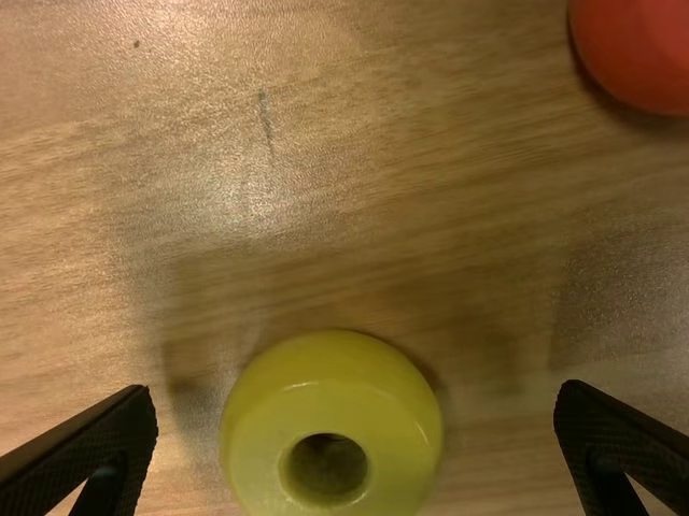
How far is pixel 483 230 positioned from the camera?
90 millimetres

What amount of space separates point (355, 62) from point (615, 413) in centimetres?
7.7

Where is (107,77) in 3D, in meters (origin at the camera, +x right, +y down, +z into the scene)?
(-0.047, -0.035, 0.082)

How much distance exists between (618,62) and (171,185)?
0.085 metres

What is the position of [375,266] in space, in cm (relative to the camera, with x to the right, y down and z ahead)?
(0.6, 0.2, 9.2)

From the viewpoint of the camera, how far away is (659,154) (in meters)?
0.085

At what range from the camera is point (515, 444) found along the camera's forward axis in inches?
4.13

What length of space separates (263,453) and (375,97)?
73 mm

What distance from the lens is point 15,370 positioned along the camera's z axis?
100mm

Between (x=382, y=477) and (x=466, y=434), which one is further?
(x=466, y=434)

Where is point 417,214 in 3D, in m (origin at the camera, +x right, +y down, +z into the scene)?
(0.015, -0.009, 0.089)

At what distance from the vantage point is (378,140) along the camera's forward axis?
0.278 ft

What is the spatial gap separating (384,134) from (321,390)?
0.051 meters

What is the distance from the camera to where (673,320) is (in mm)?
95

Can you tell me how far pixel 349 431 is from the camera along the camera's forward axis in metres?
0.081

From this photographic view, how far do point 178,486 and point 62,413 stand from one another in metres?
0.034

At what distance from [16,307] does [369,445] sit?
0.280 ft

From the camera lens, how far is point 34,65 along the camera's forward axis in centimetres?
8.1

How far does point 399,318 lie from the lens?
96 millimetres
